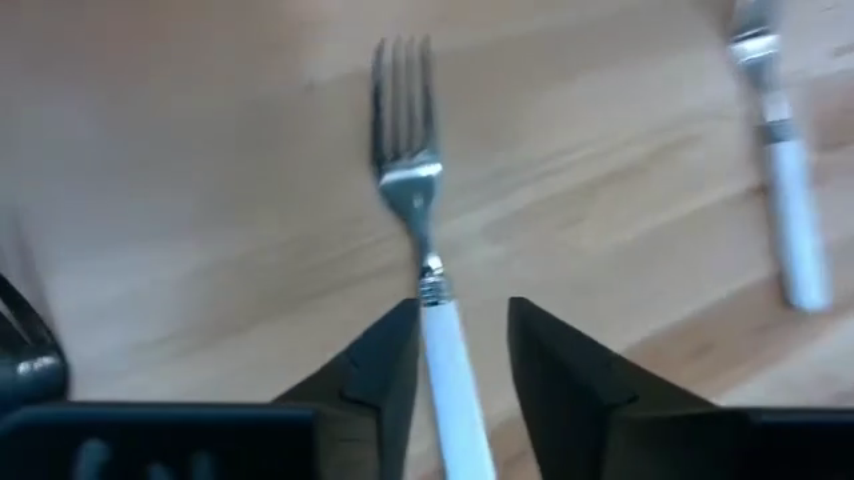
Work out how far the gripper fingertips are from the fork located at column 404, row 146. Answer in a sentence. Measured at the fingertips, my distance to the fork located at column 404, row 146 is 72 mm.
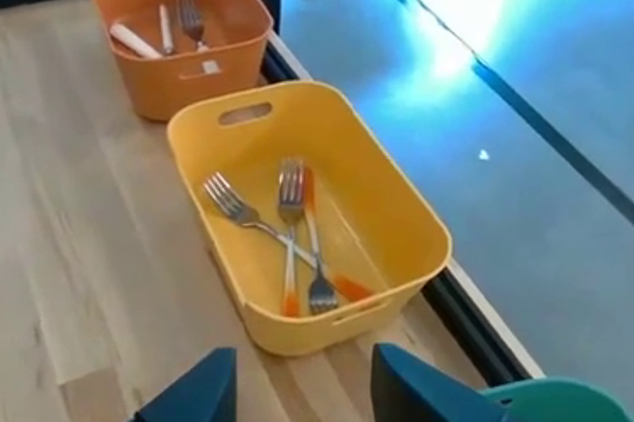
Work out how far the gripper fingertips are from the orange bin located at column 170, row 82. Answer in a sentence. Measured at the fingertips, my distance to the orange bin located at column 170, row 82 is 419 mm.
